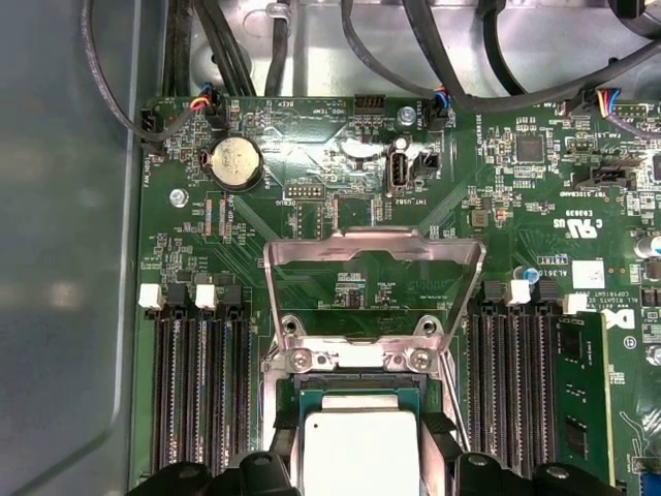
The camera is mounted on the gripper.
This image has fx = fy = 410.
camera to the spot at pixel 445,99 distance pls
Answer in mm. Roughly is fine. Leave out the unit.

152

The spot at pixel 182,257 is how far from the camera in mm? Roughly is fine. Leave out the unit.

166

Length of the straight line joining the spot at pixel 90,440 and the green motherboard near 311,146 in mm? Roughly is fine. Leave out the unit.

135

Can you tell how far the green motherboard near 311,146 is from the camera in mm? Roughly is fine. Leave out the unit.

171

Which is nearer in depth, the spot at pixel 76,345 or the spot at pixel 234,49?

spot at pixel 76,345

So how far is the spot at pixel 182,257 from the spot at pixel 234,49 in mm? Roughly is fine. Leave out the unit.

98

